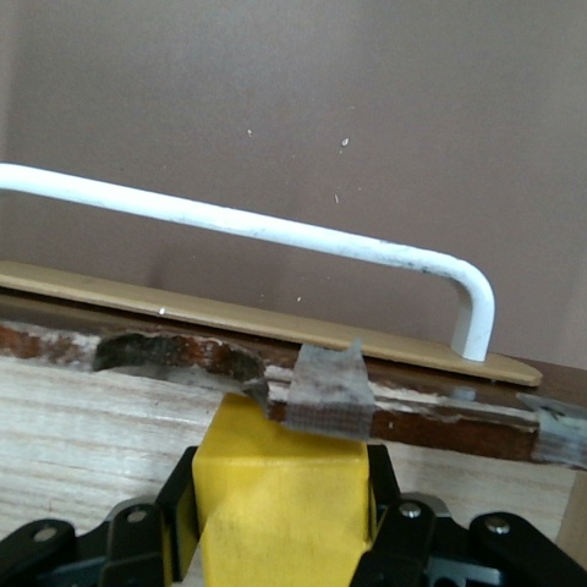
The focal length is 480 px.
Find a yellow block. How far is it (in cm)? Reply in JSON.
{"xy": [279, 502], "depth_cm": 13.2}
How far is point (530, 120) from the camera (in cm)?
27.7
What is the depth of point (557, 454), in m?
0.114
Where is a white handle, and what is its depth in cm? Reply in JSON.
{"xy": [230, 225], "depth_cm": 13.9}
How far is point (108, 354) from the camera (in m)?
0.108
